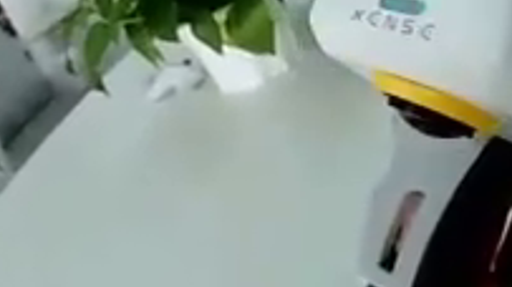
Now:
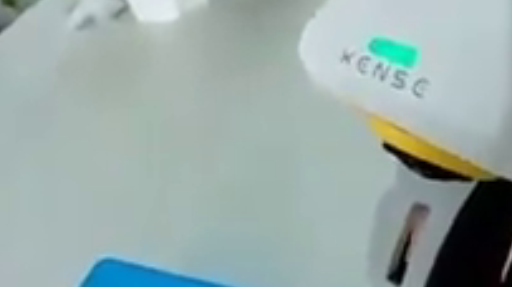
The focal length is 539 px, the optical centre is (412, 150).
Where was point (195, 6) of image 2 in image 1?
[276, 75]
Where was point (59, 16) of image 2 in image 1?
[139, 89]
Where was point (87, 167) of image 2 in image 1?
[201, 237]
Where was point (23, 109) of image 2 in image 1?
[122, 183]
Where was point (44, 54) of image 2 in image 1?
[129, 127]
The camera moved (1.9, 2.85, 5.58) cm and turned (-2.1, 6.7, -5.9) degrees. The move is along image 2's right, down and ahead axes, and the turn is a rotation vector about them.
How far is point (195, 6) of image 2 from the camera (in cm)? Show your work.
Match in image 1: (276, 75)
Lens distortion: too large to triangulate
Depth by eye: about 62.1 cm
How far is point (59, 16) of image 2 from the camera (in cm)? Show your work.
Match in image 1: (139, 89)
Lens distortion: too large to triangulate
Depth by eye: about 75.7 cm
